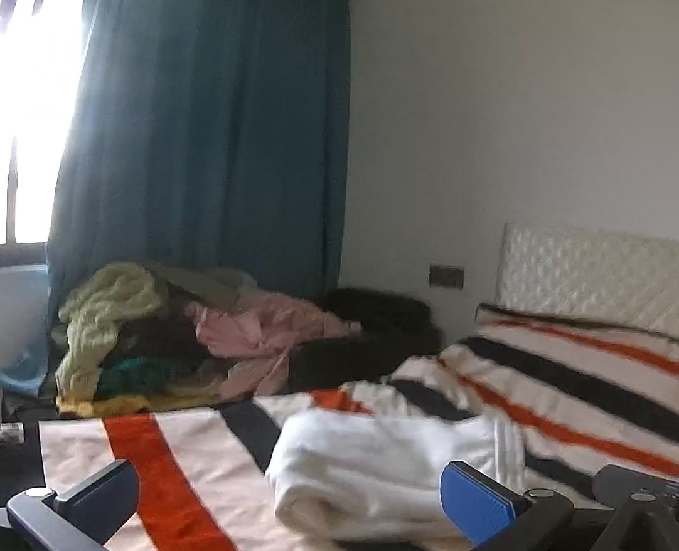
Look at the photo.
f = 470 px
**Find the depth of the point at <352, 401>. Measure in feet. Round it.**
3 ft

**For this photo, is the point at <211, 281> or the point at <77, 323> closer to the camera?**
the point at <77, 323>

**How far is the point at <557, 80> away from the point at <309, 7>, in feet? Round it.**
4 ft

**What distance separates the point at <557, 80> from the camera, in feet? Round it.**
5 ft

